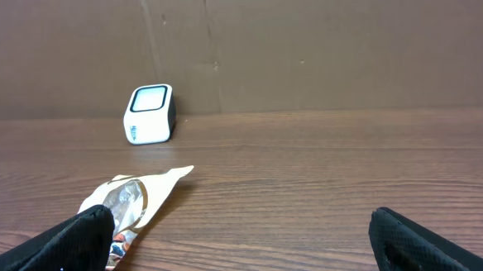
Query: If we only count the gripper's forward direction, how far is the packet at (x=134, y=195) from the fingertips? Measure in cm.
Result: It's 19.5 cm.
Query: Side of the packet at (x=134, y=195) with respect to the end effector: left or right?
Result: Left, no doubt.
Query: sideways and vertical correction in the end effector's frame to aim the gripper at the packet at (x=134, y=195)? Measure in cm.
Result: Move the gripper 13.9 cm left and 15.4 cm down.
